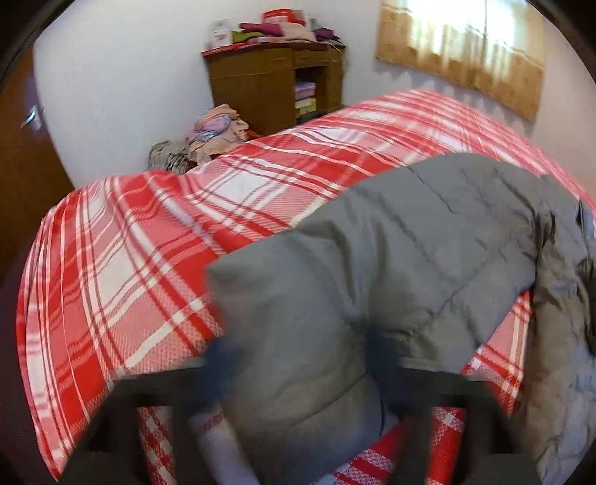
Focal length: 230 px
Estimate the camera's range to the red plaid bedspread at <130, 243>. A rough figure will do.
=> 169 mm
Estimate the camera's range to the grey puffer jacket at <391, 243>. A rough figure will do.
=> 138 mm
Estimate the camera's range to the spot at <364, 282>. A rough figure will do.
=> 125 mm
